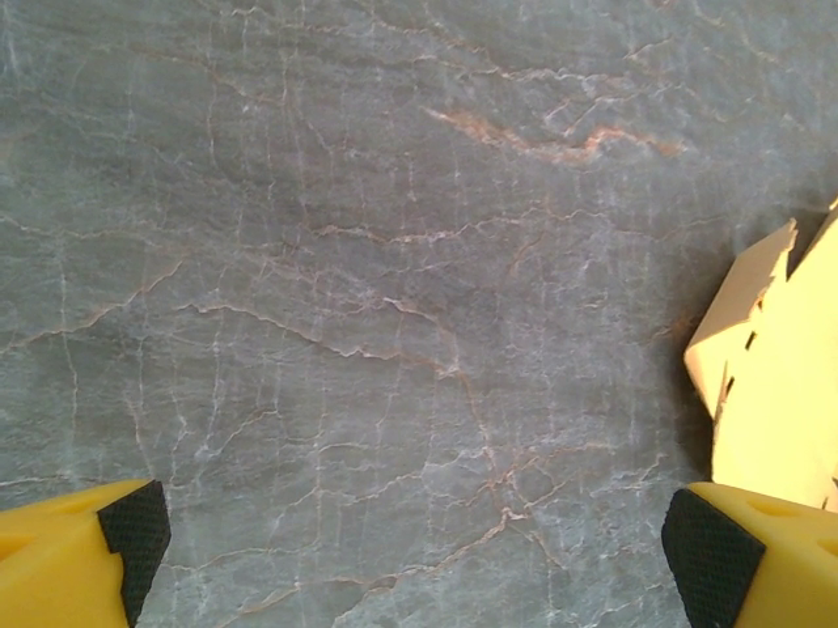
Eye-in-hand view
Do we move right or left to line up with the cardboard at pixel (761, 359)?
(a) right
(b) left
a
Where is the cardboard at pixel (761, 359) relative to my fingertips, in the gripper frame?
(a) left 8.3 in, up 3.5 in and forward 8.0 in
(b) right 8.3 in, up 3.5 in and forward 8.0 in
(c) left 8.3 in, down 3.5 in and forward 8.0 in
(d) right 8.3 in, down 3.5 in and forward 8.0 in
d
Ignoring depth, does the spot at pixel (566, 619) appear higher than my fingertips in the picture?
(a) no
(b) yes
a
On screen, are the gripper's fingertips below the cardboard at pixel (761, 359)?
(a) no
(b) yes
b
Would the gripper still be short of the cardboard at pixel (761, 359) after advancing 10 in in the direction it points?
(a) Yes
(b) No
b
